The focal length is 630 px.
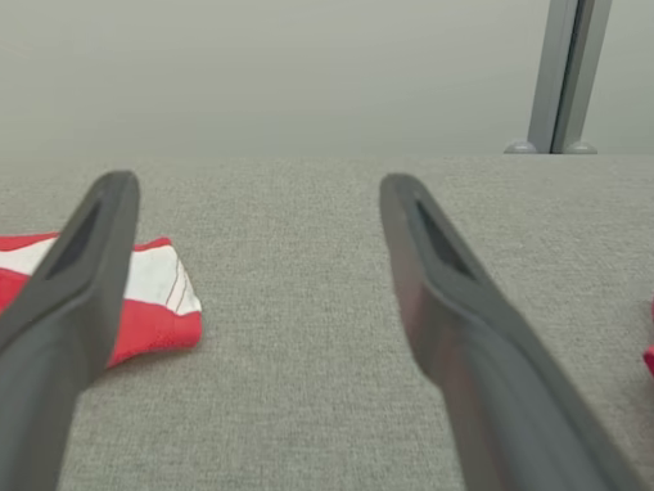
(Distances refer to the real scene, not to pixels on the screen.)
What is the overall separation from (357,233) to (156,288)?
122 millimetres

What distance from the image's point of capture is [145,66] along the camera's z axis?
2.311 feet

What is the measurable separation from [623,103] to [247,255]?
1.885ft

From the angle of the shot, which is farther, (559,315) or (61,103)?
(61,103)

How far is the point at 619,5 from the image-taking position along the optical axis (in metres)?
0.668

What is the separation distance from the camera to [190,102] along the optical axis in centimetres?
73.1

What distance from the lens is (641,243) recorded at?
356mm

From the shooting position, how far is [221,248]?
35.1 centimetres

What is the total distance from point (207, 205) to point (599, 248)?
0.744 feet

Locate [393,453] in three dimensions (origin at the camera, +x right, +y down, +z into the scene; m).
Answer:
(0.024, 0.075, 0.245)

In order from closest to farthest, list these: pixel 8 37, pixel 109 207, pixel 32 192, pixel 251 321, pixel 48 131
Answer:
1. pixel 109 207
2. pixel 251 321
3. pixel 32 192
4. pixel 8 37
5. pixel 48 131

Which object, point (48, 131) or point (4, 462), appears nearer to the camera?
point (4, 462)

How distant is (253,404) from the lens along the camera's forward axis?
0.859ft

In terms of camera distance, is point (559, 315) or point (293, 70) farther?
point (293, 70)

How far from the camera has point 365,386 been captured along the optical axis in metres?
0.270

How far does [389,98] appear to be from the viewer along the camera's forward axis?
2.380 ft

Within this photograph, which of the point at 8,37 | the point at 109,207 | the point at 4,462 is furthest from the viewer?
the point at 8,37

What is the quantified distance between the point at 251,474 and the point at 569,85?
2.100 ft

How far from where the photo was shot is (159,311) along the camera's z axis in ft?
0.930

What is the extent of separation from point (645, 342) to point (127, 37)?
60.6 cm

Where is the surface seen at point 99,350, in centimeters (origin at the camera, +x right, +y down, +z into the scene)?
(-3.0, 1.4, 8.3)

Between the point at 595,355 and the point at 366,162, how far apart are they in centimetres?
21.3

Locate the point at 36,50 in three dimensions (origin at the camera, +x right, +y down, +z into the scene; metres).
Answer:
(-0.343, -0.228, 0.693)
